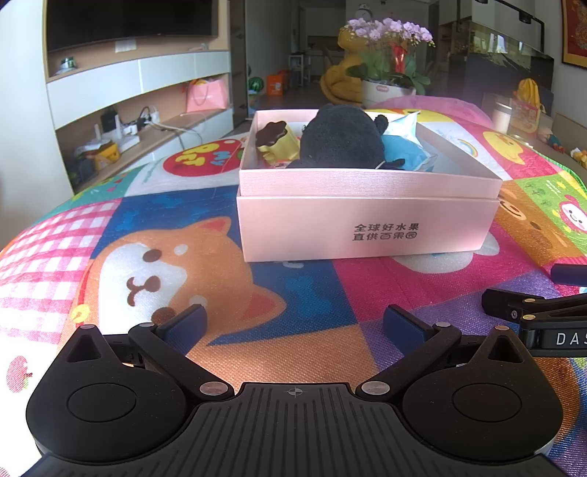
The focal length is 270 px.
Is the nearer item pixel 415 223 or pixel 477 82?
pixel 415 223

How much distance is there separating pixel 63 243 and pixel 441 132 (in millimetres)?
601

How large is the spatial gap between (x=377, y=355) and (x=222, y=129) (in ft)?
7.108

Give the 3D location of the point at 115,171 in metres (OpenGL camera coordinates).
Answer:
(-0.819, 0.326, -1.047)

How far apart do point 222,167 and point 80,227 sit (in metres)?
0.178

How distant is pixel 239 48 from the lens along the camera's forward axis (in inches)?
78.87

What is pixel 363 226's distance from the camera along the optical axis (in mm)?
174

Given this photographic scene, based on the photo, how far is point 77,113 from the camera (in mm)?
756

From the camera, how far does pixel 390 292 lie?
168 millimetres

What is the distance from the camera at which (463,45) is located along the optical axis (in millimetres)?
1485

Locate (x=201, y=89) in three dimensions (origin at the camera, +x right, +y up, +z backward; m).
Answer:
(-0.695, 1.150, -1.771)

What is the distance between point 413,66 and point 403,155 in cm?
110.6

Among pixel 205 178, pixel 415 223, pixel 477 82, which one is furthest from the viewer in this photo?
pixel 477 82

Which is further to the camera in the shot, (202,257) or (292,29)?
(292,29)

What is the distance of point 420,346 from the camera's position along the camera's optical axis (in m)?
0.078

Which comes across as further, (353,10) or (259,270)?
(353,10)

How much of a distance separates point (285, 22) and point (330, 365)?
5346 millimetres

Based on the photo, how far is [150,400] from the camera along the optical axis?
51 millimetres

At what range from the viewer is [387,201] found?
0.536 ft

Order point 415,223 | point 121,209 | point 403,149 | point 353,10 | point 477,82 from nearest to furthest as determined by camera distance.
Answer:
point 415,223, point 403,149, point 121,209, point 477,82, point 353,10

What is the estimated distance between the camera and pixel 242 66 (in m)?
2.131

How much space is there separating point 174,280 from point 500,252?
10.62 inches

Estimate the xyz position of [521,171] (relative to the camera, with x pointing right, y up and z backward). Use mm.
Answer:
(428, 133, -371)
